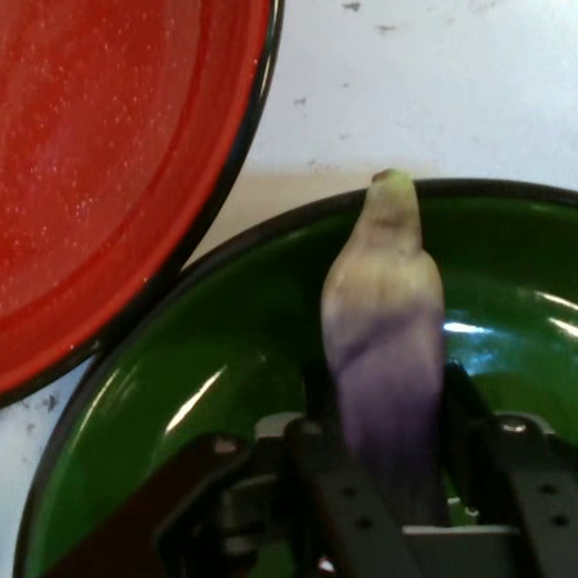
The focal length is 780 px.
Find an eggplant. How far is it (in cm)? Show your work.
Position in the image: (383, 347)
Edges: (325, 348), (443, 346)
Size in the image = sqrt((443 - 325)^2 + (348 - 346)^2) = 118 px
Real size: about 2.4 cm
Distance = focal length * real size / size in the image = 780 * 2.4 / 118 = 15.9 cm
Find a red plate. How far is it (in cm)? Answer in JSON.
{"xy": [21, 152], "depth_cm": 23.0}
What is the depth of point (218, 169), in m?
0.193
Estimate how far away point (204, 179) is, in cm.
19.4
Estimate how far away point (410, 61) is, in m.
0.225
